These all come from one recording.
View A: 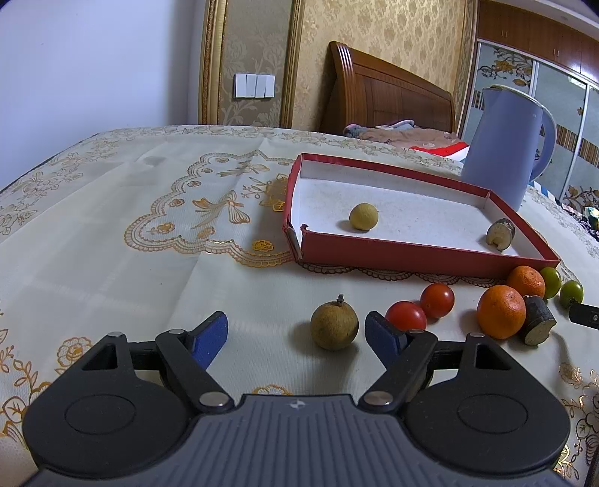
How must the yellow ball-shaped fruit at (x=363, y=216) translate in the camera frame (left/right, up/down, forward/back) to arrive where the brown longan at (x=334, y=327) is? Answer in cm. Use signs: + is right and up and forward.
-4.4, -7.4, -11.6
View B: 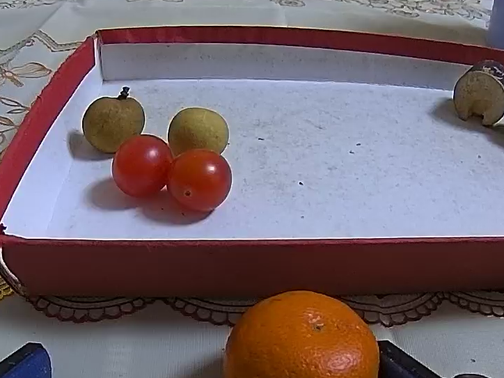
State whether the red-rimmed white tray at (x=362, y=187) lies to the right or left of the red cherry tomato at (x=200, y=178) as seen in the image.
right
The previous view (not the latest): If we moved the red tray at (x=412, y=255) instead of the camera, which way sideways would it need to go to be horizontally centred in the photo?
left
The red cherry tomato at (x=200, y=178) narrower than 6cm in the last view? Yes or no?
yes
